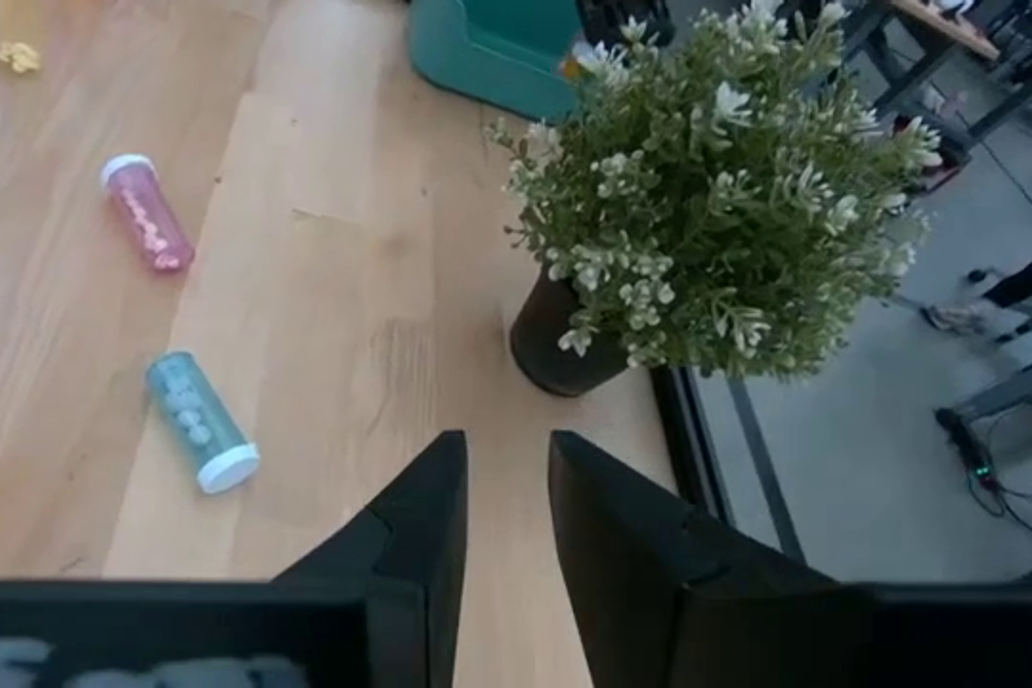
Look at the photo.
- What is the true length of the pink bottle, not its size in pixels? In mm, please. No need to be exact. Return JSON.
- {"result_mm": 64}
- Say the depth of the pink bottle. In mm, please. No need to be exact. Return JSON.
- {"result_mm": 318}
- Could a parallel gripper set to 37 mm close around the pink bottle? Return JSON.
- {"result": true}
